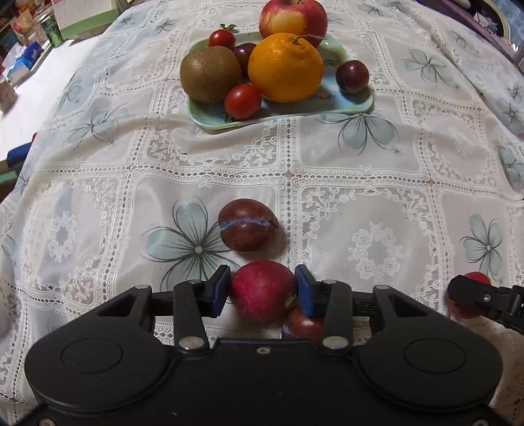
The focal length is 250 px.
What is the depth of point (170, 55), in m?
0.237
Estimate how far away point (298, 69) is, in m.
0.174
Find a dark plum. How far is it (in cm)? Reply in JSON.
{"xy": [247, 224], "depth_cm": 15.4}
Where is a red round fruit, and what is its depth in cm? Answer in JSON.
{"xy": [262, 289], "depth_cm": 12.5}
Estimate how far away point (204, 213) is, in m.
0.179
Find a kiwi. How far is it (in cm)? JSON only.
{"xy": [210, 74], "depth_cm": 18.5}
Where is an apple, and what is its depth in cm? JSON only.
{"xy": [292, 14], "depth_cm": 18.0}
